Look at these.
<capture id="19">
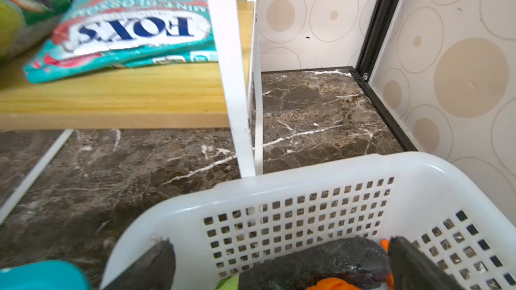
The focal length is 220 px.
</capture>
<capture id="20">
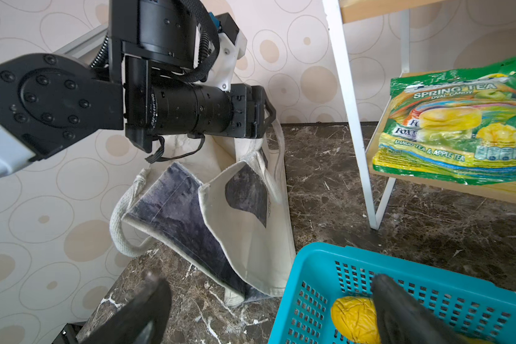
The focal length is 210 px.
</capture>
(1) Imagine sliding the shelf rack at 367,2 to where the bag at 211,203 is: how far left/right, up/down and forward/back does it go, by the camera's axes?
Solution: Left 13.4 cm; down 14.6 cm; forward 8.2 cm
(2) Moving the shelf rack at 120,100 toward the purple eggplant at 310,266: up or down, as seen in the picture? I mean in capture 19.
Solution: Down
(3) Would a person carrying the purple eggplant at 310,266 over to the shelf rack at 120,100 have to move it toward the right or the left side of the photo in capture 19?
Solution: Left
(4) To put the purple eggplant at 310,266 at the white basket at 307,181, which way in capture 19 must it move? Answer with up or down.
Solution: Up
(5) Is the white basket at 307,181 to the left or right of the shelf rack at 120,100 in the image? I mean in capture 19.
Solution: Right
